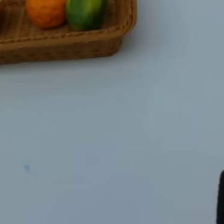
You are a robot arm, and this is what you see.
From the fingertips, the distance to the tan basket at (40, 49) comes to 44.5cm.
